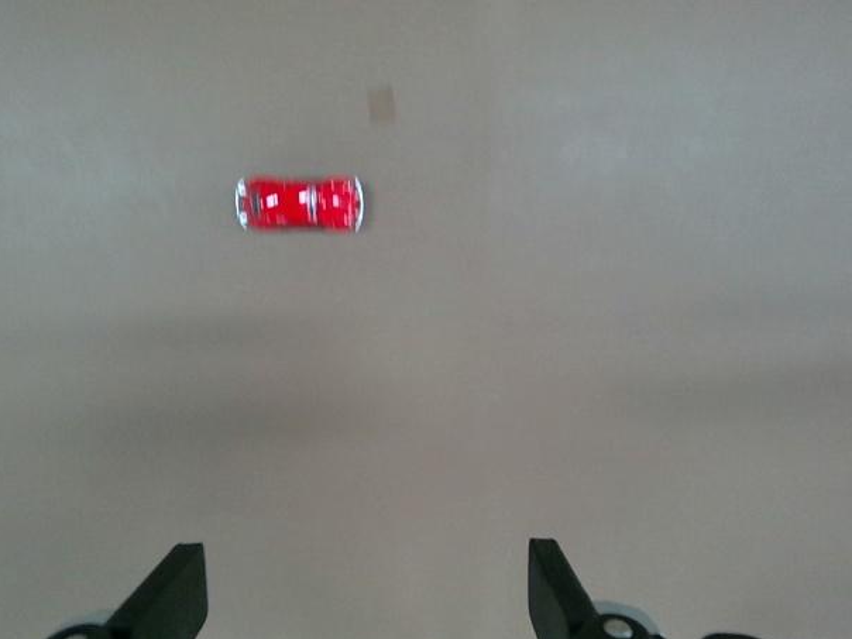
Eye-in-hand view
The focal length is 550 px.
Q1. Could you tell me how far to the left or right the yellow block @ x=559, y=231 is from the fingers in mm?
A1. I can't answer that: there isn't a yellow block in the photo.

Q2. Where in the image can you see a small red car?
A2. x=299, y=205

